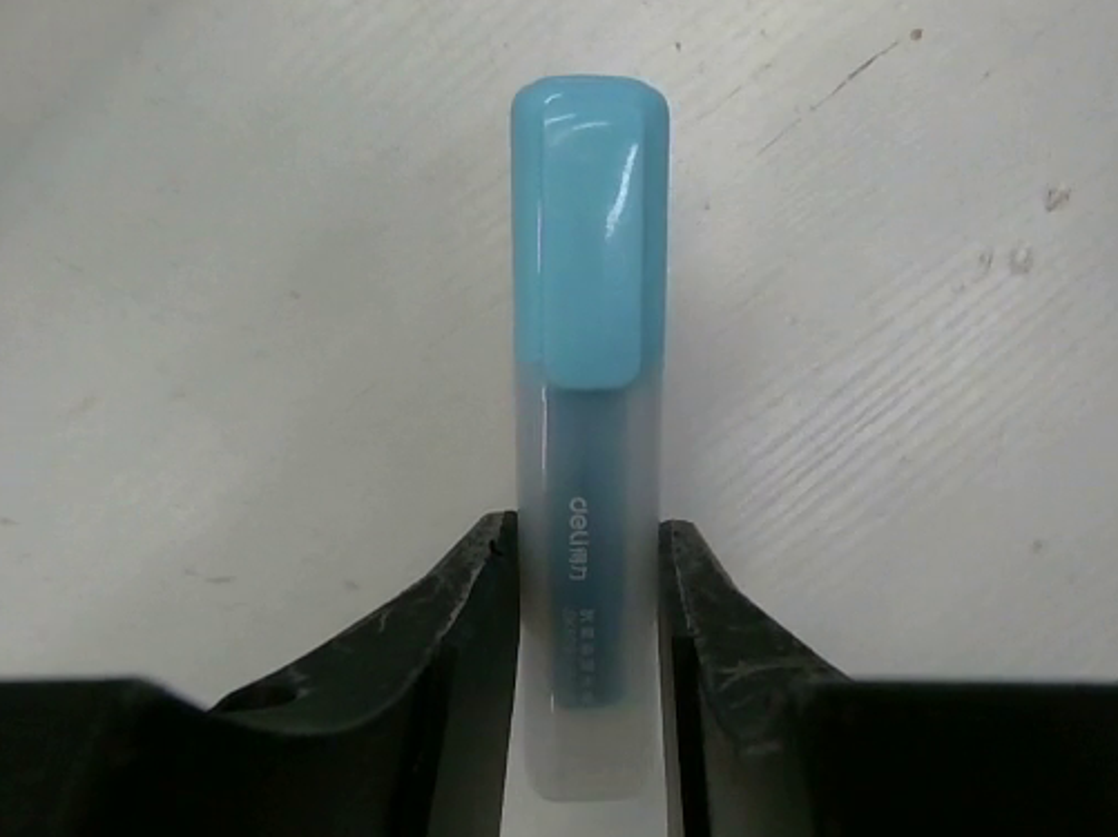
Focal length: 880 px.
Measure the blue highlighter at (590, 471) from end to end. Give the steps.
Actual size ~ 11.6 cm
Endpoints: (590, 77), (590, 797)
Size in pixels = 797 - 77 = 720 px
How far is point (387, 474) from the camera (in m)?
0.213
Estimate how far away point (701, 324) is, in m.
0.204
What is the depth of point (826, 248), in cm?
19.9
